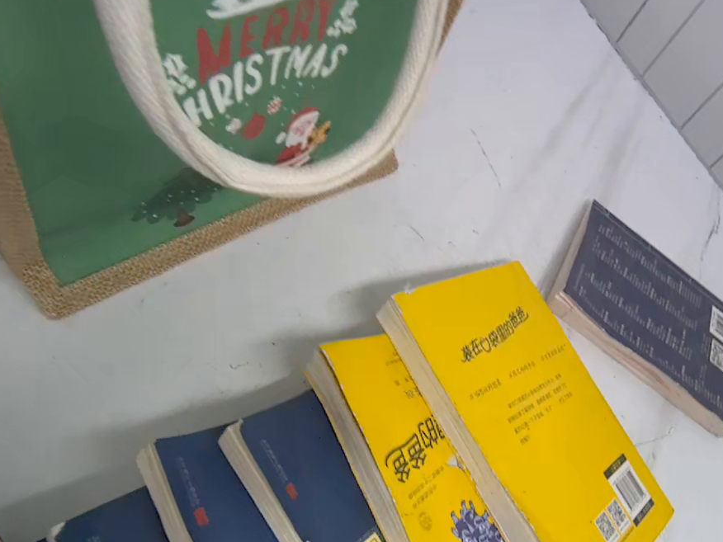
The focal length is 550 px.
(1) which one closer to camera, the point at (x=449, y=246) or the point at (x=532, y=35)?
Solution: point at (x=449, y=246)
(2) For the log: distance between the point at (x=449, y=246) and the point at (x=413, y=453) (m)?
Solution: 0.179
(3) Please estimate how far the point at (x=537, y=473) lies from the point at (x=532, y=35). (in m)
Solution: 0.457
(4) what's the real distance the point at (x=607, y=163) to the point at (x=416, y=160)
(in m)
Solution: 0.213
